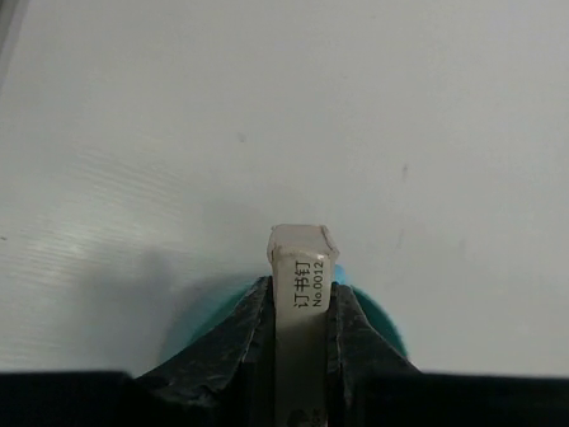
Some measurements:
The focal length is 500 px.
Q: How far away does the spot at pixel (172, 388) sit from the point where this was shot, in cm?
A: 7.1cm
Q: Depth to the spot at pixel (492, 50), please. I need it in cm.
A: 47.2cm
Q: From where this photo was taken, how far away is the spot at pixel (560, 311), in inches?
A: 18.3in
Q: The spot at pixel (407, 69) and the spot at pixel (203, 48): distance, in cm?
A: 17.6cm
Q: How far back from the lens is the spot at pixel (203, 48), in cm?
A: 37.6cm
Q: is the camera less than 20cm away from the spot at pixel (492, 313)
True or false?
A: false
